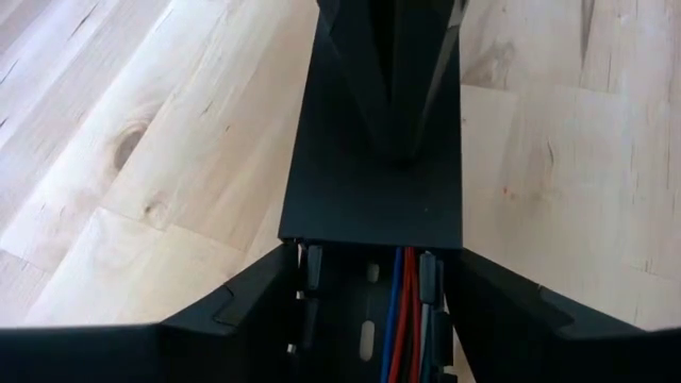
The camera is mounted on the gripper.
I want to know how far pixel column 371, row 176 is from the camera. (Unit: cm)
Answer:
around 9.8 cm
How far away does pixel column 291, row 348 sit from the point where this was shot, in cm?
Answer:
around 8.8 cm
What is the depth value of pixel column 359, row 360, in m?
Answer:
around 0.092 m
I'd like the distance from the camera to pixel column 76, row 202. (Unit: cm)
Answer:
around 16.8 cm
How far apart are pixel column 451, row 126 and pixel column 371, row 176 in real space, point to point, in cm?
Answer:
around 2.9 cm
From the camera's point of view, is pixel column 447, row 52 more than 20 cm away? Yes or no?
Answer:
no
